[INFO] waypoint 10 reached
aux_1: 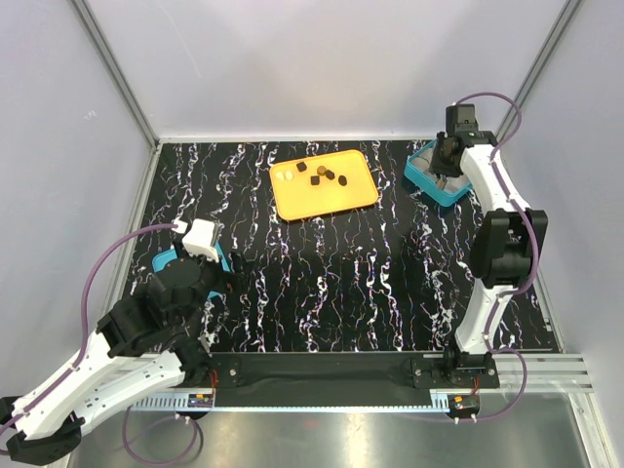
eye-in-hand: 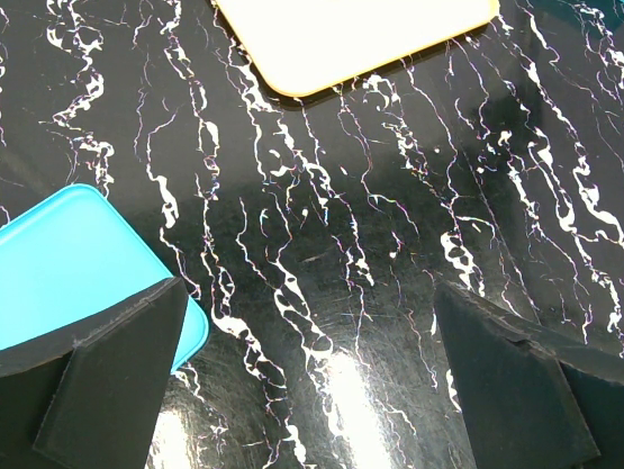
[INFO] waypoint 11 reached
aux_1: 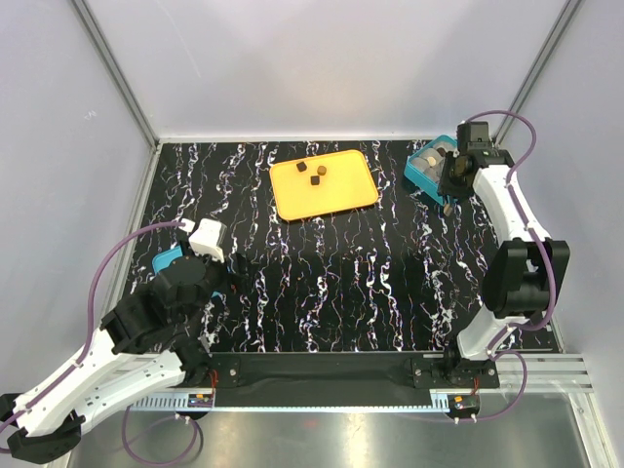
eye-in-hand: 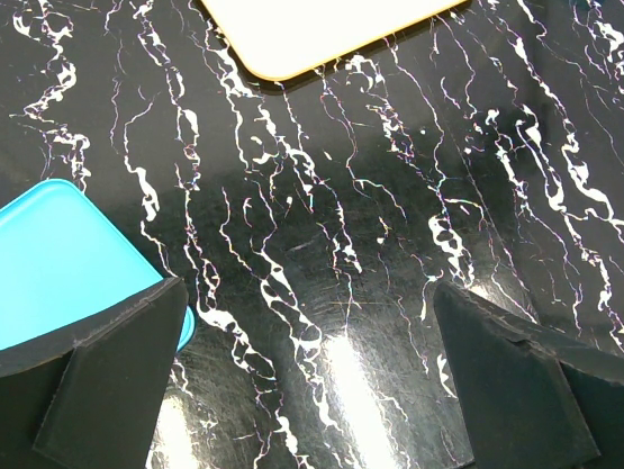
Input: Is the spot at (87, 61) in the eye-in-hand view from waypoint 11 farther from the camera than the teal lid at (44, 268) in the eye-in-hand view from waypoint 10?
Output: yes
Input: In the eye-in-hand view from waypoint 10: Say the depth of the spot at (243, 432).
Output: 34.1 centimeters
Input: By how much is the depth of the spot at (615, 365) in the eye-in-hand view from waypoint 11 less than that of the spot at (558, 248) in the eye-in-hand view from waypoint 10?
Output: 34.8 centimeters
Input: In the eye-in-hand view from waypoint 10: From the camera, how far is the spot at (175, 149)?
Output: 41.7 centimeters
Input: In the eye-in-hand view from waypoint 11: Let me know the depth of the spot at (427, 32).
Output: 48.1 centimeters
